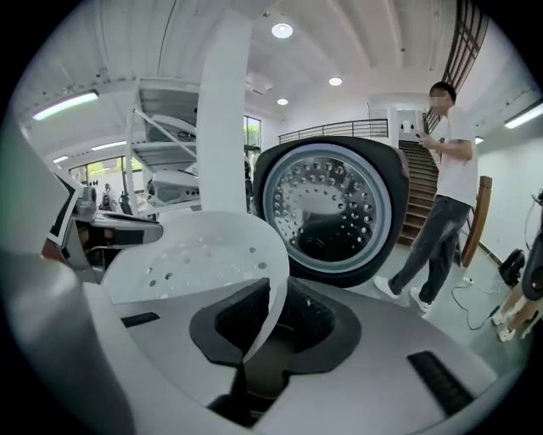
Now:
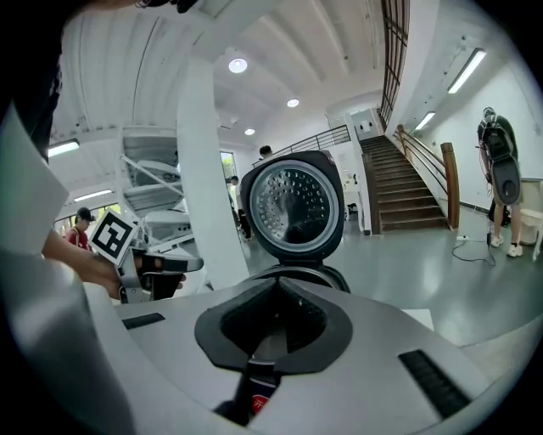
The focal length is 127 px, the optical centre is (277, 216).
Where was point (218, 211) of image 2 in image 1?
[231, 180]
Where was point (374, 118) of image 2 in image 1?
[418, 122]
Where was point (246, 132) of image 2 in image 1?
[279, 102]
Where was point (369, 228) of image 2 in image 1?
hidden
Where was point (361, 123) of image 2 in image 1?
[403, 123]
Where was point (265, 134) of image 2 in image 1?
[299, 108]
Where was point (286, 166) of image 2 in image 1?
[331, 153]
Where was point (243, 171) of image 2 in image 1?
[268, 142]
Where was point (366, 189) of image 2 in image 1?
hidden
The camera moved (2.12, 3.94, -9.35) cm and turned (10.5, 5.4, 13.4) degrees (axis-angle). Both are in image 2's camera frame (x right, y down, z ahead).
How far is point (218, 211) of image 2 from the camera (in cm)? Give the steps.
Same point in image 1: (231, 180)
Lens distortion: small
With the camera's turn undone = (231, 180) rotated by (-10.5, -5.4, -13.4) degrees = (214, 216)
Disparity in y = 216 - 211 = 5 px, too small to triangulate
Depth by eye ≈ 82.1 cm
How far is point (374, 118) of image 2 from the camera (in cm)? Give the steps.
Same point in image 1: (418, 122)
Lens distortion: too large to triangulate
Depth by eye ≈ 359.9 cm
